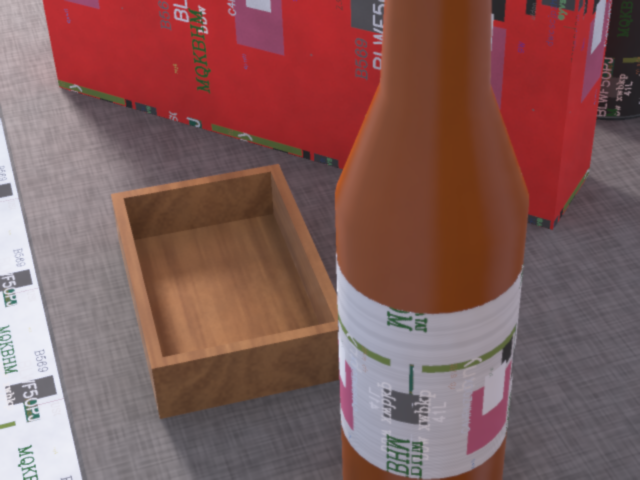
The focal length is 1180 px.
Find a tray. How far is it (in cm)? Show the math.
Position in the image: (226, 290)
Opposite edges: (134, 306), (323, 265)
Size in pixels = sqrt((323 - 134)^2 + (306 - 265)^2) = 193 px
Physical size: about 8.3 cm
Depth = focal length * physical size / size in pixels = 1180 * 8.3 / 193 = 50.7 cm
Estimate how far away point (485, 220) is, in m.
0.343
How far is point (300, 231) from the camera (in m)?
0.533
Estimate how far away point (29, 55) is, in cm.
72.9
